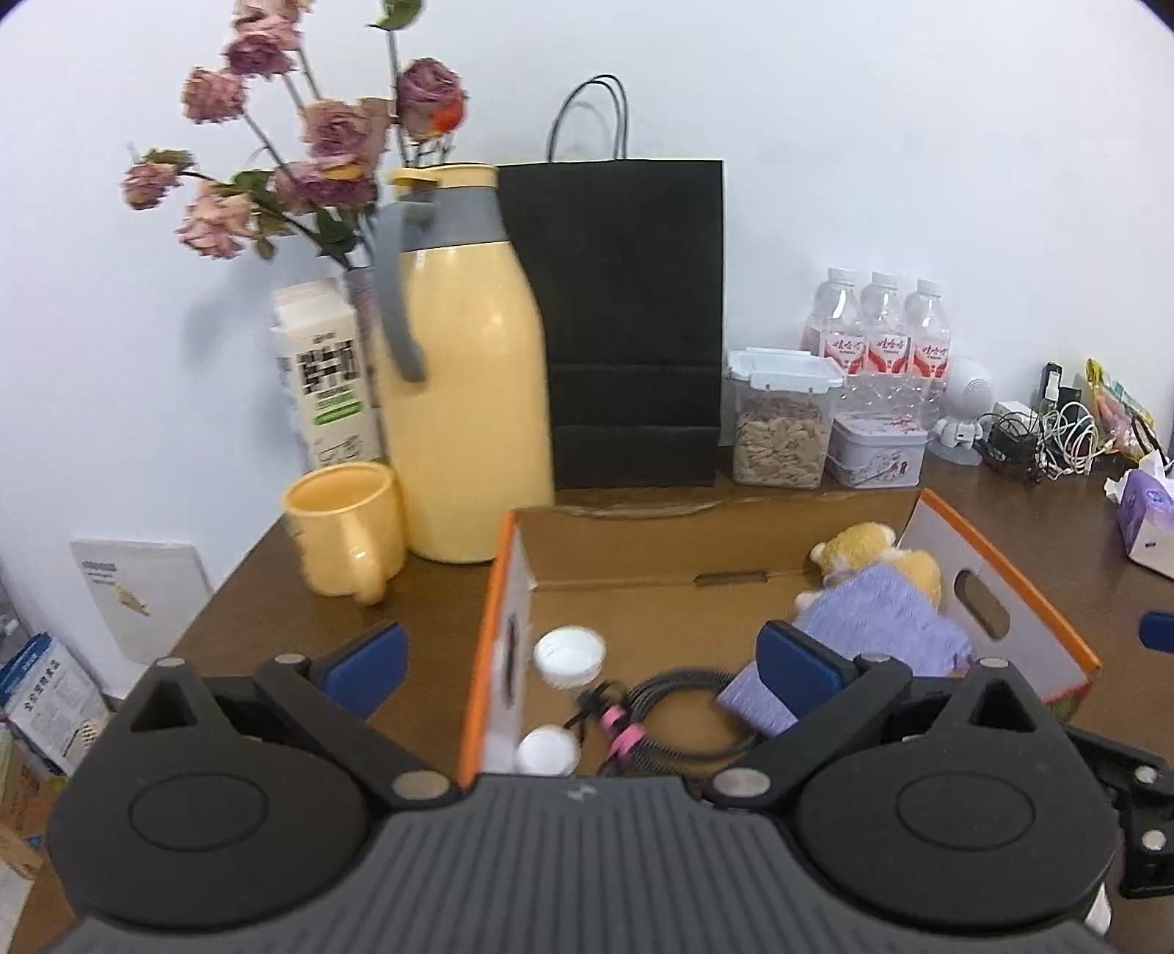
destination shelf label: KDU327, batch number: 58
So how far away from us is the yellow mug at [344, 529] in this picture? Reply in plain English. Maybe 14.4 inches.
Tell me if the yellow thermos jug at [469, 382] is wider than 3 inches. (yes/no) yes
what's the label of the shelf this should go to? shelf KDU327
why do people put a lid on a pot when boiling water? a lid traps the heat so the water boils faster.
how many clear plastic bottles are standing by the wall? there are three clear plastic bottles by the wall.
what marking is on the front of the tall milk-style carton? bold black lettering and a green patch
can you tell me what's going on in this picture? a gripper is in front of a brown table with an open box of odds and ends, a yellow jug and mug, dried flowers, a black paper bag and some bottles along a white wall.
